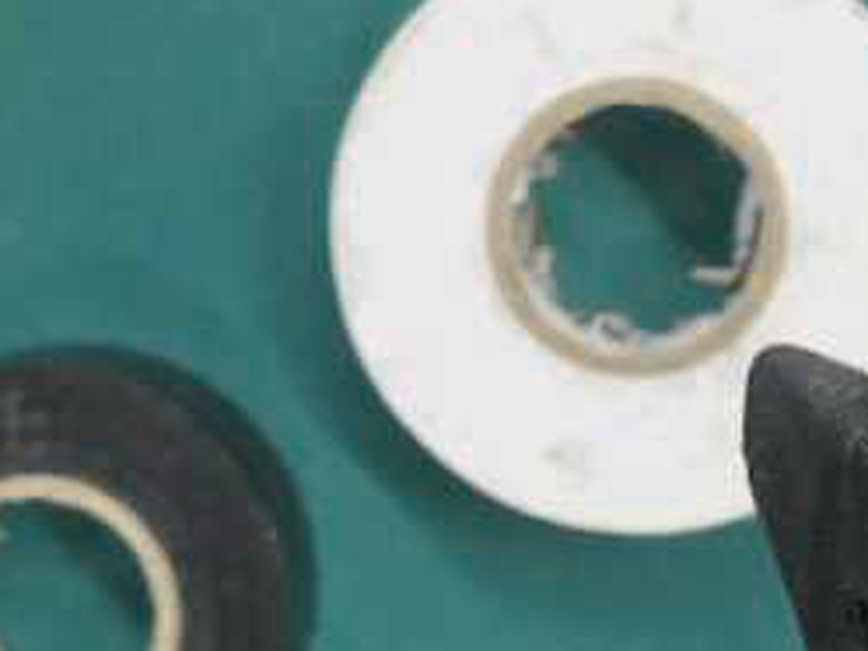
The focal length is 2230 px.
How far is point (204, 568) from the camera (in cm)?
28.8
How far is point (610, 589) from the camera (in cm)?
29.7
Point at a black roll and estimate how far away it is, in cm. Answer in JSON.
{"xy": [124, 425], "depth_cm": 28.7}
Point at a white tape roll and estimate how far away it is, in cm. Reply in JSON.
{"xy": [596, 425], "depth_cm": 27.4}
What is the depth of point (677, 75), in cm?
26.8
